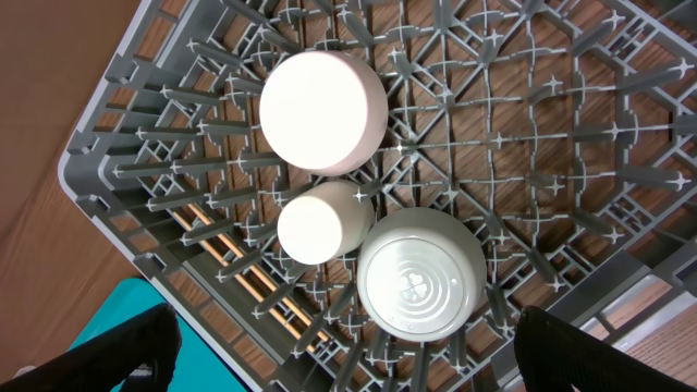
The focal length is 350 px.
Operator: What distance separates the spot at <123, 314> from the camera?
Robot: 20.3in.
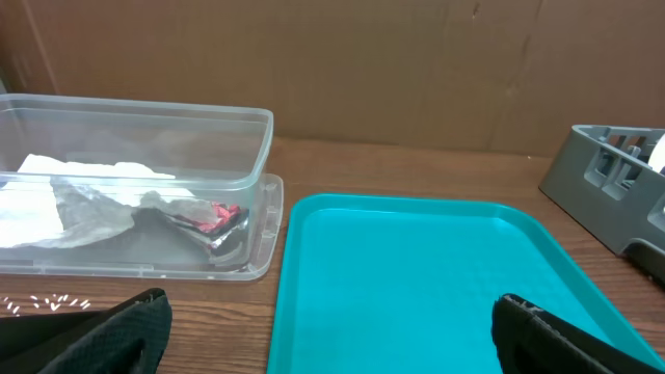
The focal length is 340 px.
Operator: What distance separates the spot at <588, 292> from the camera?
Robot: 12.8in.
